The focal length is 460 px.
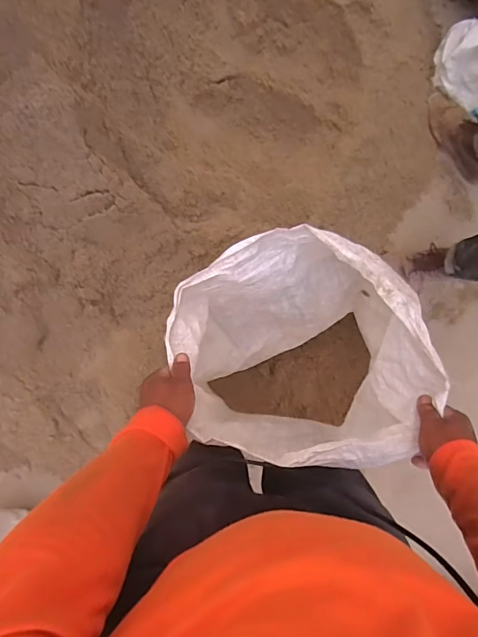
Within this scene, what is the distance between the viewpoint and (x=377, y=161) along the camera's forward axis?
116.0 centimetres

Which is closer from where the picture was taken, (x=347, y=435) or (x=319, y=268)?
(x=319, y=268)

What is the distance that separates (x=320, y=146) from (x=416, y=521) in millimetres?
1026

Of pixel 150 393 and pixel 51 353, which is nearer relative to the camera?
pixel 150 393

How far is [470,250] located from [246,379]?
599mm

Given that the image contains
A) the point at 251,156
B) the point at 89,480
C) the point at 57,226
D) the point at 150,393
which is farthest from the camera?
the point at 251,156

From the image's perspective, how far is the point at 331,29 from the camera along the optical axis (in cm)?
107.8

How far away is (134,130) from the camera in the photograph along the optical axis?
1029 mm

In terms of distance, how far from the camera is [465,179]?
4.188 ft

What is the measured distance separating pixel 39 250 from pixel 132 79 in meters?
0.43

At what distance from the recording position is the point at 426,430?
58.6cm

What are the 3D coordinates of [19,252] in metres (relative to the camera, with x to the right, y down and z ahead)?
(-0.455, -0.136, 0.965)

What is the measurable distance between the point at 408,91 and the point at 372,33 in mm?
204

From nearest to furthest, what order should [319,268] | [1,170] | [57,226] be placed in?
[319,268], [1,170], [57,226]

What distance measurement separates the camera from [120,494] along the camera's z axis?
16.30 inches

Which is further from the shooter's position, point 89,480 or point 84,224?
point 84,224

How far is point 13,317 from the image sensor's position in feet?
3.29

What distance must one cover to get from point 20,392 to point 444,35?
146.4 centimetres

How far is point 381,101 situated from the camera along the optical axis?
1.14m

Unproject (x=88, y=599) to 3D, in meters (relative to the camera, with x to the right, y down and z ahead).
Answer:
(-0.106, 0.198, 0.328)

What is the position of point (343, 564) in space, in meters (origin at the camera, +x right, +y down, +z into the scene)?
(0.069, 0.162, 0.302)

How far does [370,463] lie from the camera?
2.053 ft

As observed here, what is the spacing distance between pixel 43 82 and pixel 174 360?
1.983 feet
